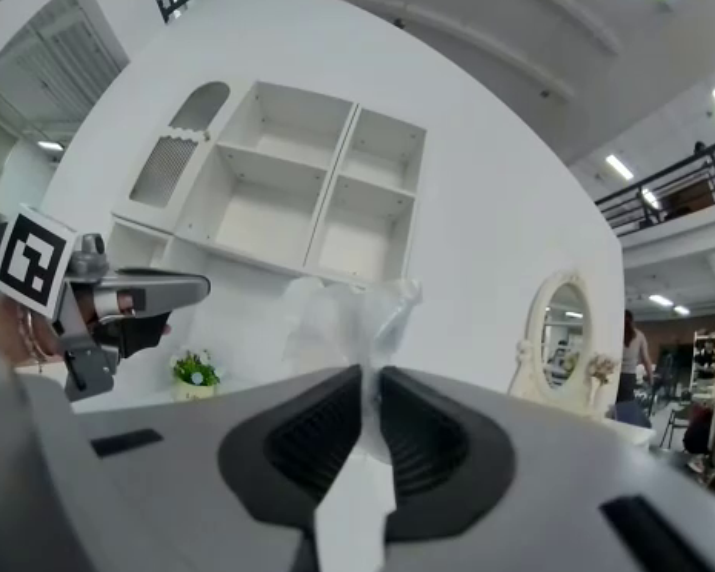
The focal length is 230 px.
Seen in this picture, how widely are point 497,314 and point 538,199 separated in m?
0.76

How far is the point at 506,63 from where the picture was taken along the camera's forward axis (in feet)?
8.87

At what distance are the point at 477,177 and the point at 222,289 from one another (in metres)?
1.25

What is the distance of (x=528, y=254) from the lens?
1007mm

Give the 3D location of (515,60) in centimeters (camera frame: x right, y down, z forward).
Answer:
(290.2, -409.5, 249.2)

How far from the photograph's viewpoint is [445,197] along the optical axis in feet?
3.10

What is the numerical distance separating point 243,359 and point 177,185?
24.49 inches

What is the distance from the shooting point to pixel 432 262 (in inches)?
36.01

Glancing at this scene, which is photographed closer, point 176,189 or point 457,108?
point 176,189

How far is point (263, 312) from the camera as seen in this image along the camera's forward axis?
0.83 meters

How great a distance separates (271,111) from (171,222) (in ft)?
2.01

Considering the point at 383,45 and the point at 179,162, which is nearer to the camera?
the point at 179,162

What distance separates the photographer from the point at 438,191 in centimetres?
94.2

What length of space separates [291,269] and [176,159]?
0.54 m

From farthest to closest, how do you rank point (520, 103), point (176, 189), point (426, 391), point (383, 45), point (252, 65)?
1. point (520, 103)
2. point (383, 45)
3. point (252, 65)
4. point (176, 189)
5. point (426, 391)

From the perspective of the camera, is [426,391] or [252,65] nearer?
[426,391]

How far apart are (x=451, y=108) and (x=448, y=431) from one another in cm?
148.5

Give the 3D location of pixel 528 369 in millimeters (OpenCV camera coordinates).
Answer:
(794, 424, 926)

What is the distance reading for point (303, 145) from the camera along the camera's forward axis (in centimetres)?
87.7

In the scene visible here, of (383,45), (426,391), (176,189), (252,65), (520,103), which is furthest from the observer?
(520,103)

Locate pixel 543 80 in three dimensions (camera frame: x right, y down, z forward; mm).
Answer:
(3553, -3841, 2566)

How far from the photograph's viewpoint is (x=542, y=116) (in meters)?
2.96

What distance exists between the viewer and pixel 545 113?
2927 mm
